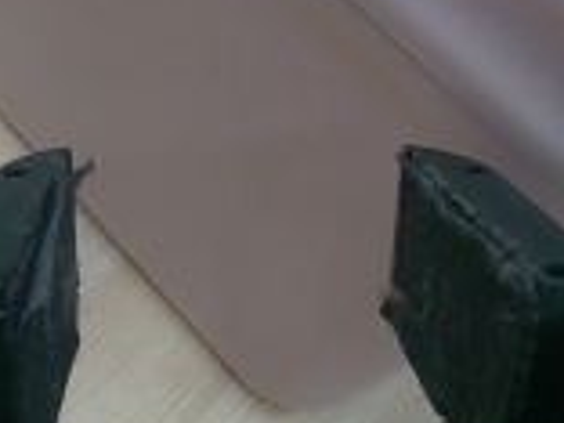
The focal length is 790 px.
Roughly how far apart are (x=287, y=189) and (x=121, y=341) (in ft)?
0.26

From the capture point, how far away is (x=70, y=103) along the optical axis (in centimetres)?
19.0

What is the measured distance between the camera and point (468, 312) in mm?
84

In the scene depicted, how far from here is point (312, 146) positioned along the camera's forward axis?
138mm

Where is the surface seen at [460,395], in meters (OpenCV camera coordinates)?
(0.018, 0.019, 0.087)

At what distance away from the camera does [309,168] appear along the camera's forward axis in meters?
0.14

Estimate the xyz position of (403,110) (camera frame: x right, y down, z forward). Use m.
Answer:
(0.018, -0.015, 0.120)

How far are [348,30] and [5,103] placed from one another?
124 millimetres

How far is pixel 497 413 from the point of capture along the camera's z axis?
0.08 m

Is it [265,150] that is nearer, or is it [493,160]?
[493,160]

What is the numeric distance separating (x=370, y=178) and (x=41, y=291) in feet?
0.22

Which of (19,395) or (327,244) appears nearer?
(19,395)

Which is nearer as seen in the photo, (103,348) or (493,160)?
(493,160)

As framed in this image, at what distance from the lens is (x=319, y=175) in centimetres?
14.3

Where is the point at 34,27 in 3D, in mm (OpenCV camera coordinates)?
(-60, -44, 181)

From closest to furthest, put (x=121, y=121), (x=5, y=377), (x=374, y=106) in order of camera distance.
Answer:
(x=5, y=377) < (x=374, y=106) < (x=121, y=121)

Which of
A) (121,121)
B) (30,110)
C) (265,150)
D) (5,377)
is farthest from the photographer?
(30,110)

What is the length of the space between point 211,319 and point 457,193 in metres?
0.13

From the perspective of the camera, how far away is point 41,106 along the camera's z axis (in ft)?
0.66

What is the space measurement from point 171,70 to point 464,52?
69 mm

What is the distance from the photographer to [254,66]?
14.3cm

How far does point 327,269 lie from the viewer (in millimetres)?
165
